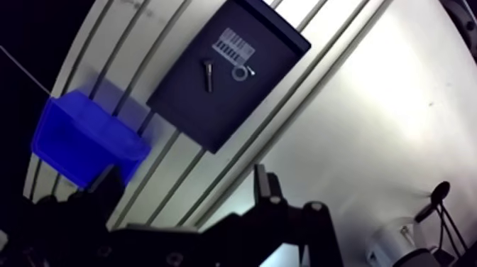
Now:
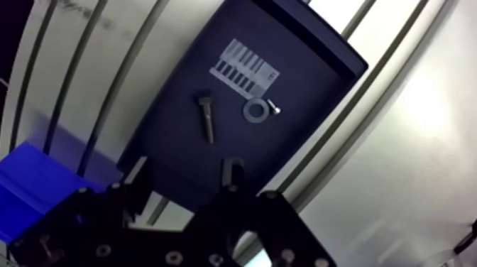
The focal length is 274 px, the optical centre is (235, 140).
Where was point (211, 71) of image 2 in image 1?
[212, 46]
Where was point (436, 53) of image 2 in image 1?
[370, 40]
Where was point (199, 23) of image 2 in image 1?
[207, 17]
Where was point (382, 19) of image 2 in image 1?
[326, 17]
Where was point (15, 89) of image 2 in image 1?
[75, 52]
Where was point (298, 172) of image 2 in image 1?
[268, 121]
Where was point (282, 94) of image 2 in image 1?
[257, 63]
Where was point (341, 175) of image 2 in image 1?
[299, 124]
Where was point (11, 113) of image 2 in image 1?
[68, 68]
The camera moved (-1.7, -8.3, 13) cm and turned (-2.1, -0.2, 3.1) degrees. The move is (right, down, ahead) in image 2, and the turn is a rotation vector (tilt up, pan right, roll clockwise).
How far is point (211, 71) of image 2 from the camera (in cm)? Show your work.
Same point in image 1: (212, 46)
Lens distortion: too large to triangulate
Depth ≈ 22.5 cm
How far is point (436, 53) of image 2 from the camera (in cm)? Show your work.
Same point in image 1: (370, 40)
Lens distortion: too large to triangulate
Depth ≈ 22.1 cm
